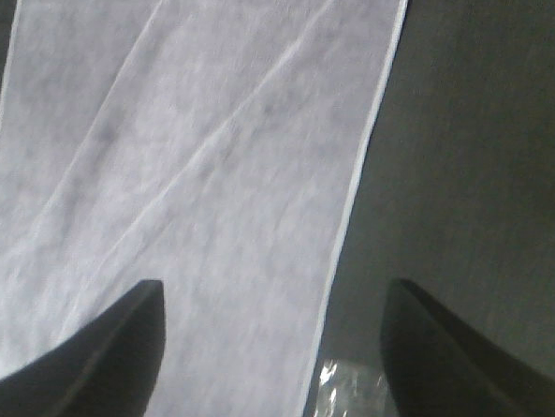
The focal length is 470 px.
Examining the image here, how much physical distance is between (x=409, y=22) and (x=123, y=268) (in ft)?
0.898

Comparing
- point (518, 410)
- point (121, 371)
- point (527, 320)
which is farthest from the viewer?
point (527, 320)

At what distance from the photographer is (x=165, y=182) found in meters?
0.355

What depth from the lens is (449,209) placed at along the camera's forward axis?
0.310 meters

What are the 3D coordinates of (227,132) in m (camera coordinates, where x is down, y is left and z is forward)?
(-0.056, 0.037, 0.344)

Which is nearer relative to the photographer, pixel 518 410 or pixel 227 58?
pixel 518 410

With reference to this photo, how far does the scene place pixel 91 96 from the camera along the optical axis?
368 mm

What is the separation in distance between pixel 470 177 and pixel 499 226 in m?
0.036

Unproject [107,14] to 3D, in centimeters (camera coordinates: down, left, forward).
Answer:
(-15.2, 13.3, 36.4)

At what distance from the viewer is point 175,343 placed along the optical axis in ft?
1.165

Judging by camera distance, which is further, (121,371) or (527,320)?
(527,320)

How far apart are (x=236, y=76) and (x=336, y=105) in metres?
0.077

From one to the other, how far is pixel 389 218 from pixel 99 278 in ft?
0.740

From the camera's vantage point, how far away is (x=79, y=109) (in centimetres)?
37.1

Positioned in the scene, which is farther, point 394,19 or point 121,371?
point 394,19

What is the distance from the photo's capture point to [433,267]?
0.313 m

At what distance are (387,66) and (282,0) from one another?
0.090 meters

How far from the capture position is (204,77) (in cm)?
34.7

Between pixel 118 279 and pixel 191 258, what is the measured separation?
6.3 centimetres

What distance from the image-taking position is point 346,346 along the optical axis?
32.6 centimetres

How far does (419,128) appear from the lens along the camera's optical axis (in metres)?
0.314

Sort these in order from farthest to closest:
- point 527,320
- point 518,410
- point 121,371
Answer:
point 527,320
point 121,371
point 518,410

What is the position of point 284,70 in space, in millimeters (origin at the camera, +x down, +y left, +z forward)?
(-99, -5, 333)
